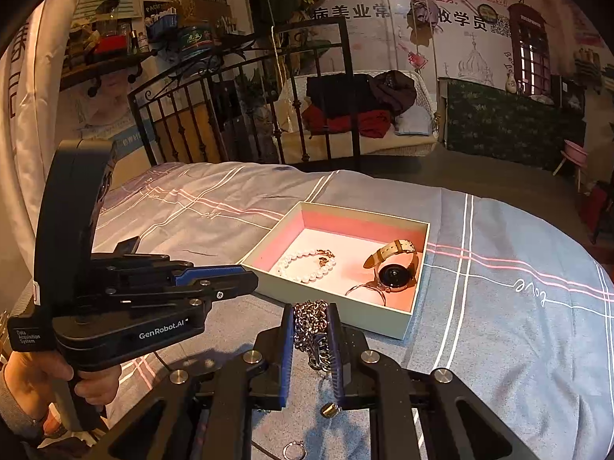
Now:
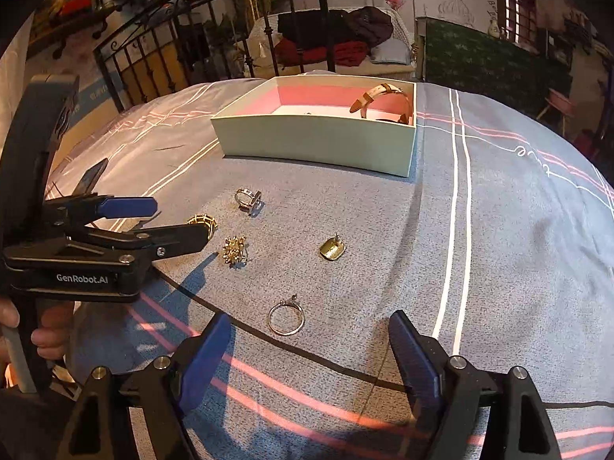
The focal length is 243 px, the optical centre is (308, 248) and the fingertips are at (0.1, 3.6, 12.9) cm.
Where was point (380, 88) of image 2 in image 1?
[393, 247]
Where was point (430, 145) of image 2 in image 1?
[432, 295]
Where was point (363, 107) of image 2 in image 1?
[376, 265]
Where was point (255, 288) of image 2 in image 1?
[276, 431]
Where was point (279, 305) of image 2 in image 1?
[291, 443]
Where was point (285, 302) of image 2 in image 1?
[295, 442]
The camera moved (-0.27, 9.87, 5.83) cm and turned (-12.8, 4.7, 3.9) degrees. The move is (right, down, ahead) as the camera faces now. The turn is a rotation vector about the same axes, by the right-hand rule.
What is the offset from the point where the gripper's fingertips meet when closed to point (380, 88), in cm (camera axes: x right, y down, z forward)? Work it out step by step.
Same point in image 1: (393, 247)
Lens distortion: too large to triangulate
Depth by eye ≈ 20.0 cm
Right of the camera ≈ 7.4 cm
Down from the camera ≈ -16.3 cm
Offset = (right, down, depth) - fingertips = (7.4, -16.3, 20.0) - (0.1, 3.6, 12.9) = (7.3, -19.9, 7.1) cm
Between the fingers? no
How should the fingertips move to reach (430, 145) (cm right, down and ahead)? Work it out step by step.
Same point in image 1: (432, 295)
Lens distortion: too large to triangulate
Depth by eye ≈ 21.9 cm
Right of the camera ≈ 13.1 cm
Down from the camera ≈ -11.0 cm
Offset = (right, down, depth) - fingertips = (13.1, -11.0, 21.9) - (0.1, 3.6, 12.9) = (13.0, -14.6, 9.0) cm
Between the fingers? no
